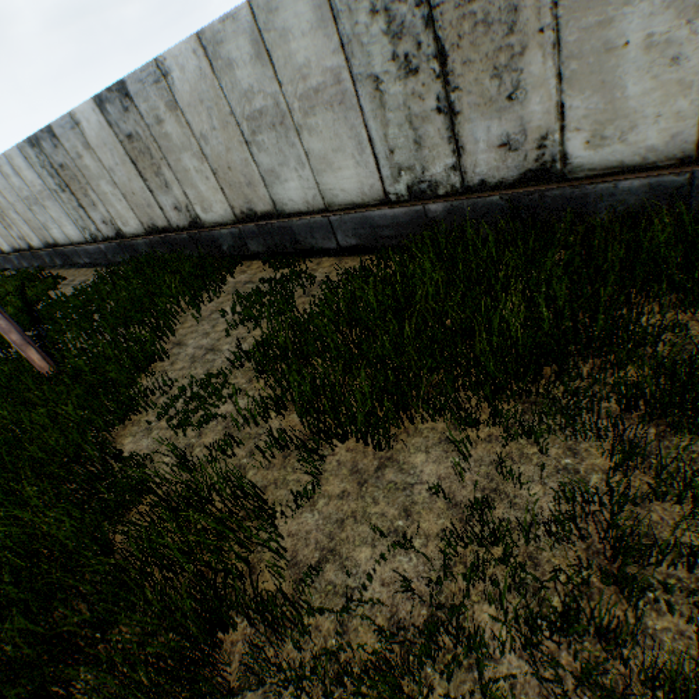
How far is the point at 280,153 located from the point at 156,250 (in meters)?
4.94

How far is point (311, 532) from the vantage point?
3.78m

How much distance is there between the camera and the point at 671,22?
13.9 ft

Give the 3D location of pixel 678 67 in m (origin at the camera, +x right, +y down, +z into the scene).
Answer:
(3.01, -2.57, 4.40)

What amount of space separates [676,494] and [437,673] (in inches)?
75.6

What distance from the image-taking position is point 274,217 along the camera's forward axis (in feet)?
28.0

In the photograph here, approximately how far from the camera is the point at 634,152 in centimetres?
498

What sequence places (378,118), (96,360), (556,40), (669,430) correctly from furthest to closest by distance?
(96,360) → (378,118) → (556,40) → (669,430)

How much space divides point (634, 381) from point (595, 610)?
1768mm

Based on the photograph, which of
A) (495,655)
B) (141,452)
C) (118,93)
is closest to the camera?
(495,655)

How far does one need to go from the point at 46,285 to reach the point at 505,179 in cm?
1436

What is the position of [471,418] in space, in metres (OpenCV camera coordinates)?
(1.04, 0.61, 3.84)

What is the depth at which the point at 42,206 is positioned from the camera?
45.1 feet

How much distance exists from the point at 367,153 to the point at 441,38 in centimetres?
172

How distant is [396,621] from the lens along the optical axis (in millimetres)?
2990

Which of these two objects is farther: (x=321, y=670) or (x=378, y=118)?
(x=378, y=118)

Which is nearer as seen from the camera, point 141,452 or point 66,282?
point 141,452

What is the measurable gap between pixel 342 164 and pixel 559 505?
5748 millimetres

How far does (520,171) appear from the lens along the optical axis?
5701mm

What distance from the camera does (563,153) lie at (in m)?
5.33

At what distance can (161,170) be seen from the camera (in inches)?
371

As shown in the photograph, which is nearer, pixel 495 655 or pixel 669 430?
pixel 495 655

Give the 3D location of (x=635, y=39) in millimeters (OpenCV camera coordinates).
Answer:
(2633, -2846, 4430)
